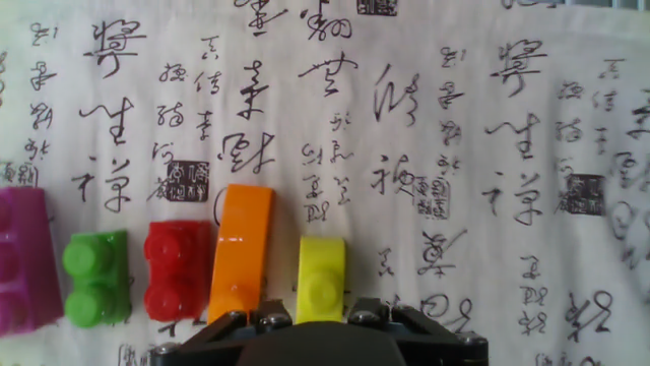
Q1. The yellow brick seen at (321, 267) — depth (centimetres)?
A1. 29.9 cm

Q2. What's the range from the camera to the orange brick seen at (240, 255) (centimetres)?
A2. 30.3 cm

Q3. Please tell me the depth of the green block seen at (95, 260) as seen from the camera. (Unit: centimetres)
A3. 29.7 cm

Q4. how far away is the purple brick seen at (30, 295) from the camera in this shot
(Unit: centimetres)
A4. 29.8 cm

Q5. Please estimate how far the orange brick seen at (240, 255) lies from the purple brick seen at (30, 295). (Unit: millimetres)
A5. 137 mm

